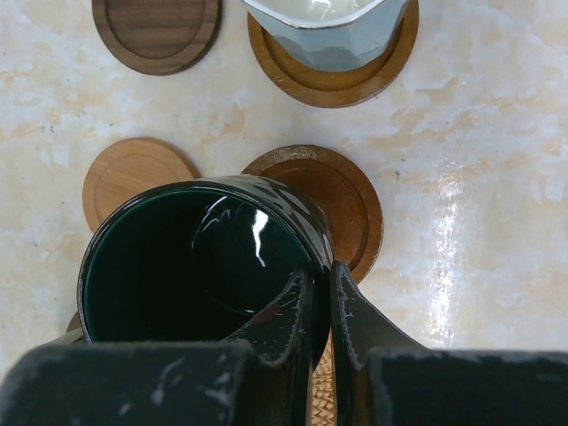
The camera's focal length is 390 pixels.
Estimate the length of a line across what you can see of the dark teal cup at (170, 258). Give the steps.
Physical size: about 8.4 cm
Edges: (85, 252), (328, 271)
Size in the image = sqrt((328 - 85)^2 + (271 - 252)^2) = 244 px
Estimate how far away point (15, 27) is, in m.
0.270
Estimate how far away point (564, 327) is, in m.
0.266
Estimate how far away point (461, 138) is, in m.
0.256
